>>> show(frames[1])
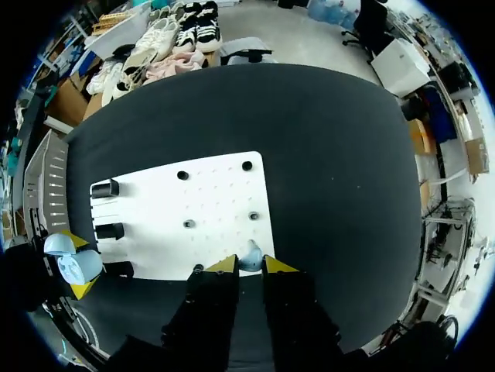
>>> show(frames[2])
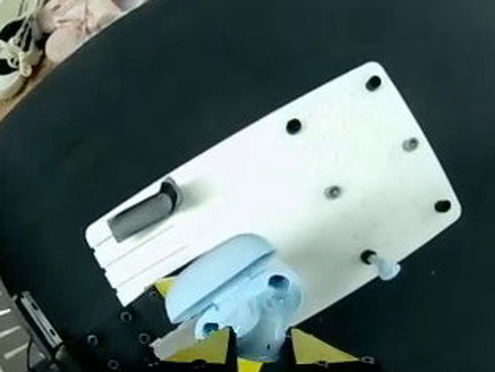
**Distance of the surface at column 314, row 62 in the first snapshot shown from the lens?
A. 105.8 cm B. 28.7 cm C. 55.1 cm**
A.

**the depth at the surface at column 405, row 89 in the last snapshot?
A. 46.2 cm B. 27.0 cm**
B.

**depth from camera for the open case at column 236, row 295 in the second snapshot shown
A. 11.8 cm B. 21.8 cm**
A.

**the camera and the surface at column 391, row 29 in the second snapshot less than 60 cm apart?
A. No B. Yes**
B.

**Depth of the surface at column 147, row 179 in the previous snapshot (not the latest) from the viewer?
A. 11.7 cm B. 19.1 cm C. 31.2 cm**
B.

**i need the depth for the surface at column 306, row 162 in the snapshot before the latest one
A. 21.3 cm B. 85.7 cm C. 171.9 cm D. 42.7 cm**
A.

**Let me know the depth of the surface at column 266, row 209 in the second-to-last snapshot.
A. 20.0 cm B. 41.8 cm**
A.

